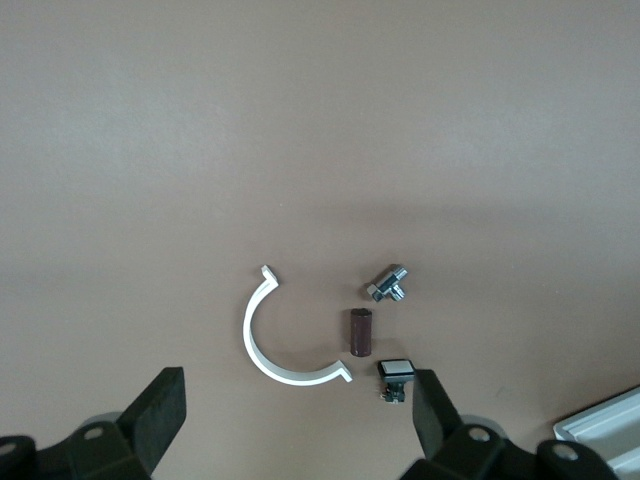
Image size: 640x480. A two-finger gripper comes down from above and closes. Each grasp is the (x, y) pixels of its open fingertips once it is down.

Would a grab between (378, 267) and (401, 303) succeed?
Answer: Yes

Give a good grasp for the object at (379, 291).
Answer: [[379, 268], [401, 301]]

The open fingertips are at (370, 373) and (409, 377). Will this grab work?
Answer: Yes

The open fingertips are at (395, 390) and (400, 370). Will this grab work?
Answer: No

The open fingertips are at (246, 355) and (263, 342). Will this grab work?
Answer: Yes

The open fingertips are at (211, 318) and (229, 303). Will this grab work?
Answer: No

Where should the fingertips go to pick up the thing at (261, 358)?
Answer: [[250, 363], [268, 350]]

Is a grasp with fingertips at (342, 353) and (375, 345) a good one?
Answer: Yes

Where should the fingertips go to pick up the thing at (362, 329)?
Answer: [[342, 330], [376, 329]]

